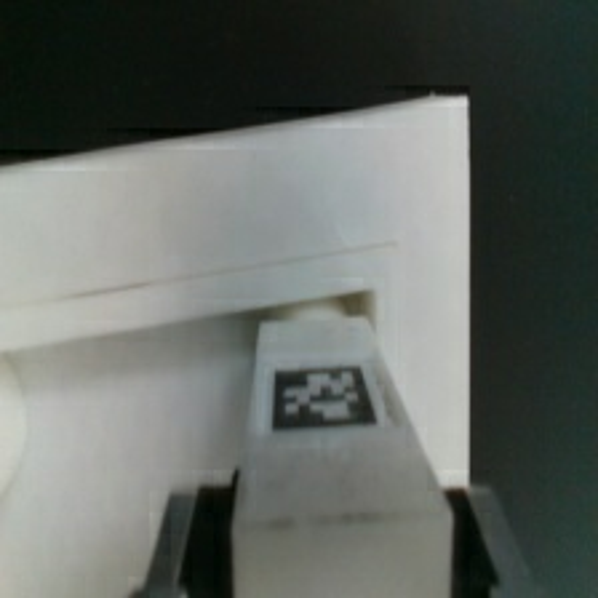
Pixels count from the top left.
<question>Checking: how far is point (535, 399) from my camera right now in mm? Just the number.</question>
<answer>159</answer>
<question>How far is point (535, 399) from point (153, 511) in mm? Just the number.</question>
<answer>144</answer>
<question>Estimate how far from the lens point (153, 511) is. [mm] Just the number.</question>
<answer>157</answer>
